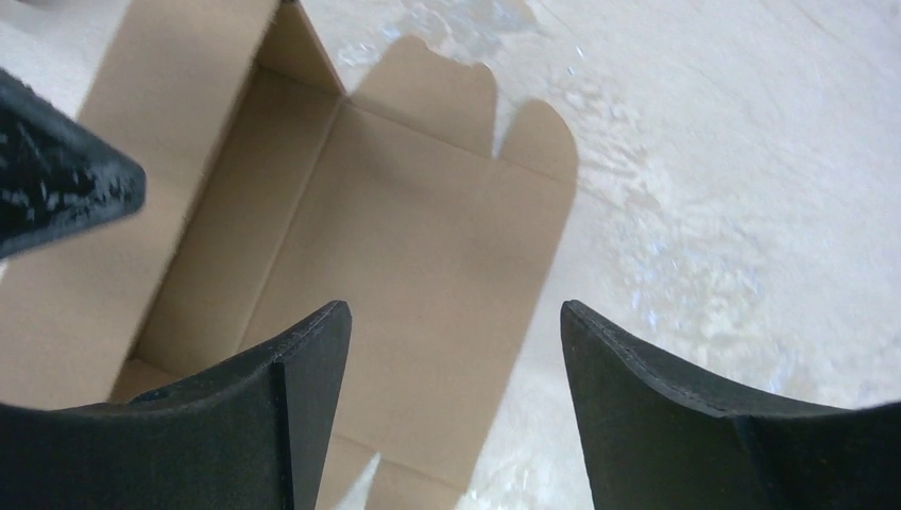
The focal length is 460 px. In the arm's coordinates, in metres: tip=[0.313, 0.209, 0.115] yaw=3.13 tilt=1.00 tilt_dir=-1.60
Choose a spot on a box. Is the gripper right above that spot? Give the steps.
Box: pixel (333, 196)
Going straight down, the gripper lands at: (448, 310)
Gap right in the picture: about -0.064 m
Gap up in the picture: about 0.062 m
Picture right, in the arm's axes = (cos(yaw), sin(yaw)) = (cos(3.13), sin(3.13)) = (-1.000, 0.012)
Picture up, in the arm's axes = (-sin(yaw), cos(yaw)) = (-0.012, -1.000)
Move = gap right * picture right + gap up * picture up = -0.064 * (-1.000, 0.012) + 0.062 * (-0.012, -1.000) = (0.063, -0.063) m
Goal = tip + move = (0.313, 0.209) + (0.063, -0.063) = (0.376, 0.146) m
Length of the move = sqrt(0.063^2 + (-0.063)^2) = 0.089 m
Lined up (within 0.02 m)? 0.089 >= 0.02, so no
